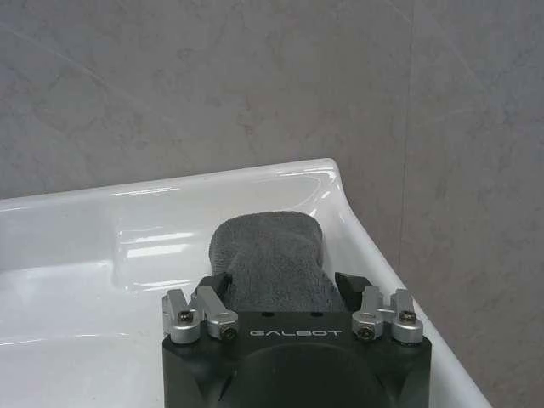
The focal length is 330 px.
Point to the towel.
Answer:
(274, 263)

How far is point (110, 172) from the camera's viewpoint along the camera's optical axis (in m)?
0.32

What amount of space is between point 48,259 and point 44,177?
0.264 ft

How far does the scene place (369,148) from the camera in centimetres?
33.2

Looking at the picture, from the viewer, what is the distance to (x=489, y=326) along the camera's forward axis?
17.70 inches

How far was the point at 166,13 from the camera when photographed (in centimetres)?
26.9

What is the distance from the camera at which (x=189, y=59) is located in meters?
0.28

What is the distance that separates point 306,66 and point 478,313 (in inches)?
15.44

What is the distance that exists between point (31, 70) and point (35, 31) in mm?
32

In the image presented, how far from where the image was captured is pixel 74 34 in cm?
27.0

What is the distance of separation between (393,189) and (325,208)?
4.14 inches

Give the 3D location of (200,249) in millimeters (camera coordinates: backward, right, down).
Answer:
(-297, -60, 39)

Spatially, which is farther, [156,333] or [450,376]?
[156,333]

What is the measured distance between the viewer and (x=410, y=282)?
407 mm

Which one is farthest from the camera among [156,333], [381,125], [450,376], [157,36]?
[381,125]

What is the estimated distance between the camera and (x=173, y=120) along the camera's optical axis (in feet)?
1.00

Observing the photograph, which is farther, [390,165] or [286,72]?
[390,165]

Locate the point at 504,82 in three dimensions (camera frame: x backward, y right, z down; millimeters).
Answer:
(-316, 229, -120)
